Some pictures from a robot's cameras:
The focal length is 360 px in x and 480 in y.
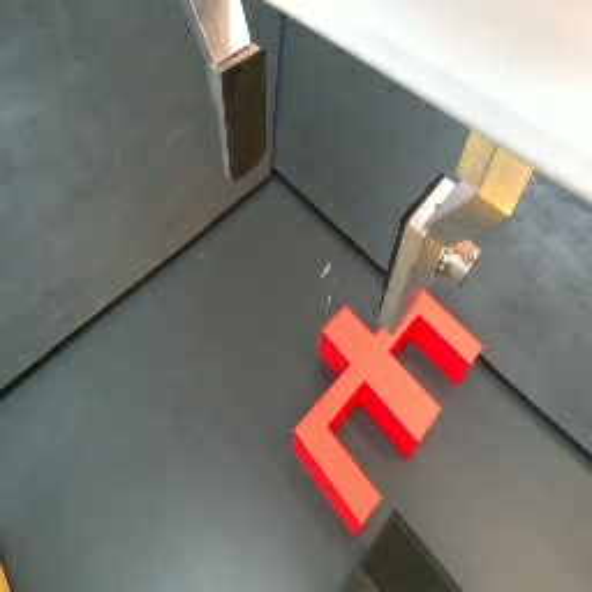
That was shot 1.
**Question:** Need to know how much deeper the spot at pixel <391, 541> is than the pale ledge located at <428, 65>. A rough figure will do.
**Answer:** 165 millimetres

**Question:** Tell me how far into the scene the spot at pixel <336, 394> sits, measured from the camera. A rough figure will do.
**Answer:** 281 millimetres

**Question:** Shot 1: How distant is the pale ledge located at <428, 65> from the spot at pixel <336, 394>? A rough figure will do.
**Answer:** 231 millimetres

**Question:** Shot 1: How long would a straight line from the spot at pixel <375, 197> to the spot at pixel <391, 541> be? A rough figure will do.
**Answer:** 244 millimetres

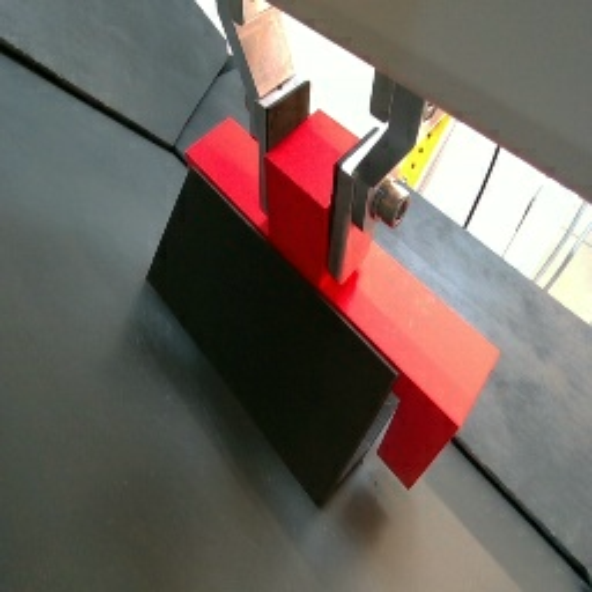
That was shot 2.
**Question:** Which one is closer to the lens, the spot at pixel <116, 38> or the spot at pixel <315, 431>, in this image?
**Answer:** The spot at pixel <315, 431>

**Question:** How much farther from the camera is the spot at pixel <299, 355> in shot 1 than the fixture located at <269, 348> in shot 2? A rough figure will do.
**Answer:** 182 millimetres

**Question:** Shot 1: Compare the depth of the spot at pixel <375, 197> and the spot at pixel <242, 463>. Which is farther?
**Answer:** The spot at pixel <375, 197>

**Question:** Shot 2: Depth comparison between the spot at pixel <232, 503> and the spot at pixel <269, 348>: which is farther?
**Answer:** The spot at pixel <269, 348>

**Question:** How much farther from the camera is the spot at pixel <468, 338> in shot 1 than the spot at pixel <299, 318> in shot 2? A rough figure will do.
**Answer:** 161 millimetres

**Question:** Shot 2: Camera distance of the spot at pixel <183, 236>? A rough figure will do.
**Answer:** 173 millimetres

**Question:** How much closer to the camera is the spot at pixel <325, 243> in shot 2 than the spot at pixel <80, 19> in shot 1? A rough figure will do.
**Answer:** 192 millimetres

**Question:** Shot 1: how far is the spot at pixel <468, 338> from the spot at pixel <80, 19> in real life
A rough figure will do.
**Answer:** 400 millimetres

